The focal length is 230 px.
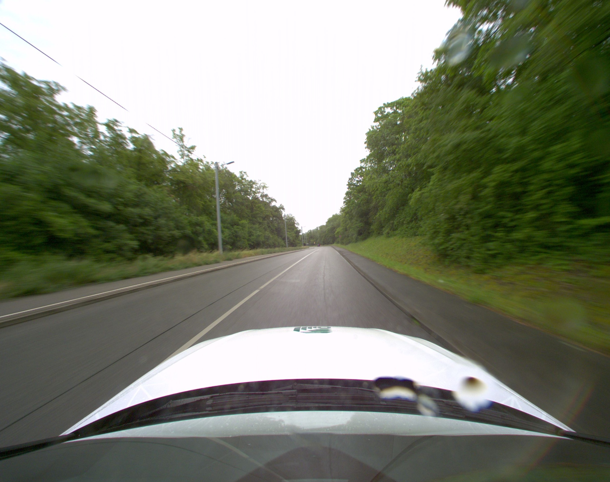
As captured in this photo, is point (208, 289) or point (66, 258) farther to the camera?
point (66, 258)

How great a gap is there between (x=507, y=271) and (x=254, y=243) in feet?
119

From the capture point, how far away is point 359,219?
4431cm

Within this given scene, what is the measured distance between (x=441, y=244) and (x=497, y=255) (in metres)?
2.61

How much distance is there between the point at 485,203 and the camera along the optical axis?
322 inches

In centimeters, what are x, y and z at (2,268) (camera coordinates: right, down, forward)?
(-1022, 94, 760)

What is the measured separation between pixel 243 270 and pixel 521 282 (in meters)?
11.2

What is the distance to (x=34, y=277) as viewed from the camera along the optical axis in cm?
741

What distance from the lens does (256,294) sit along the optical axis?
6673mm

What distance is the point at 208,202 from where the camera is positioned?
29490 millimetres

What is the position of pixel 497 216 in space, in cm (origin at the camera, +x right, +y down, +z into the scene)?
(661, -81, 801)

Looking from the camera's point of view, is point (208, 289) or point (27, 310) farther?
point (208, 289)

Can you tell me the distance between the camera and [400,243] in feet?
63.7

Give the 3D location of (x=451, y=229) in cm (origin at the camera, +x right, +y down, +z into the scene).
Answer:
(644, -44, 1036)

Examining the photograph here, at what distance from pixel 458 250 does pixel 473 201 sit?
8.59ft

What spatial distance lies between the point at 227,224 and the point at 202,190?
4976 millimetres

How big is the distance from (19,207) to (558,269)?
17390mm

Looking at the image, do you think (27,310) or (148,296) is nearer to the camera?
(27,310)

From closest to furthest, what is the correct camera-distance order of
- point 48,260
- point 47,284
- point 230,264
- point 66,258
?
point 47,284
point 48,260
point 66,258
point 230,264

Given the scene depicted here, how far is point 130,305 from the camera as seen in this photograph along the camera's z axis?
5.67 metres

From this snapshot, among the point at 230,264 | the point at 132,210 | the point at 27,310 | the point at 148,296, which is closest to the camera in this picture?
the point at 27,310

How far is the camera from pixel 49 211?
894 cm

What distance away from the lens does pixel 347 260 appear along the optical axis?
1651 centimetres
